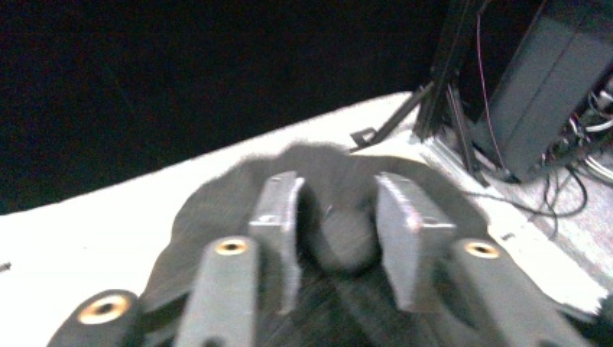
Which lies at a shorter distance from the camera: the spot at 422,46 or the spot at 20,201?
The spot at 20,201 is closer to the camera.
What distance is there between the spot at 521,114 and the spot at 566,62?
~22.6 cm
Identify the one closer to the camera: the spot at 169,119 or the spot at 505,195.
The nearer one is the spot at 169,119.
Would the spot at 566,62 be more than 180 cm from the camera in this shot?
No
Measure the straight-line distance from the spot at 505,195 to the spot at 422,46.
Straight line: 69.6 cm.
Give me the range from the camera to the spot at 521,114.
About 116.7 cm.
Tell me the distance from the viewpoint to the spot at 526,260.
The spot at 526,260 sits about 109.2 cm away.
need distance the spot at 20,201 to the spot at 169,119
Looks like 54.5 cm.
